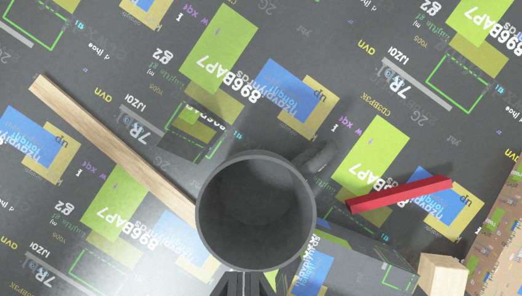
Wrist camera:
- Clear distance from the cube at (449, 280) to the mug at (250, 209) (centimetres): 12.8
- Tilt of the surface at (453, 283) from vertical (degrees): 90
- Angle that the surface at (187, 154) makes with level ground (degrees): 46
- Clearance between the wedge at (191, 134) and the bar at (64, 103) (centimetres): 2.8
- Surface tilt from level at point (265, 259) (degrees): 89
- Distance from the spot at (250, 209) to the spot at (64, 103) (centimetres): 19.4
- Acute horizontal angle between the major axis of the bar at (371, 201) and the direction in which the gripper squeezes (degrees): 17
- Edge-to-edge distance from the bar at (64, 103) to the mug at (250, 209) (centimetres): 1.1
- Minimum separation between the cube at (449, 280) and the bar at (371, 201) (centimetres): 6.2
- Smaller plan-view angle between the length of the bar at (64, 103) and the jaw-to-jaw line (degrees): 40
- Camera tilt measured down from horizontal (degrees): 83
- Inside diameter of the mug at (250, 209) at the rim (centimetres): 8.2
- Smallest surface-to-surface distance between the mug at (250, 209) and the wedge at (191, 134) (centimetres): 2.1
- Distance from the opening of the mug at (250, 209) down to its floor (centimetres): 7.5
